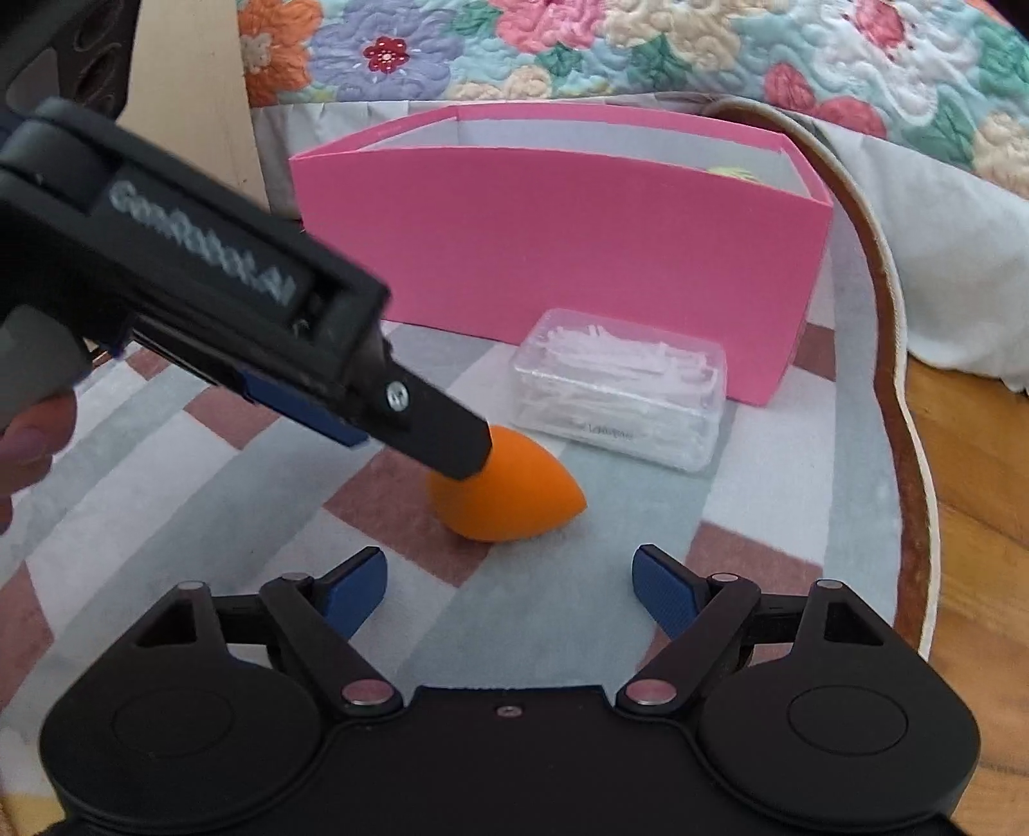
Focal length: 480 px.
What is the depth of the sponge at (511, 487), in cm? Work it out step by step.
Real size ≈ 4.1 cm
Endpoints: (454, 532), (553, 455)
Apparent size = √((553 - 454)² + (532 - 455)²) = 125 px
Depth = focal length × real size / apparent size = 480 × 4.1 / 125 = 15.7 cm
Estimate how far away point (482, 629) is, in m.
0.143
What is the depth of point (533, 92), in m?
0.370
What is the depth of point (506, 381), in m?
0.232
